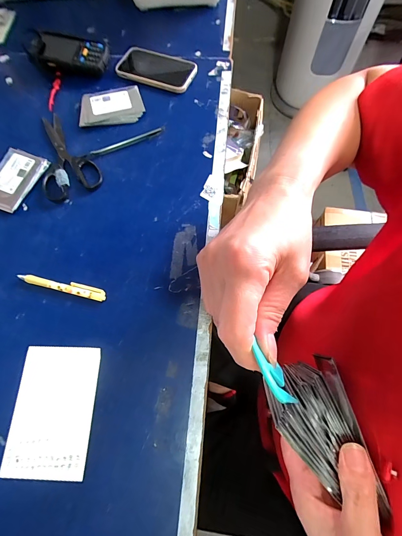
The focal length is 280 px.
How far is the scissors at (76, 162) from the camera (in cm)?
48.3
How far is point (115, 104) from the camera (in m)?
0.51
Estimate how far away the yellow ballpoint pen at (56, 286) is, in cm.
39.6
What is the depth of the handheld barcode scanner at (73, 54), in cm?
55.0
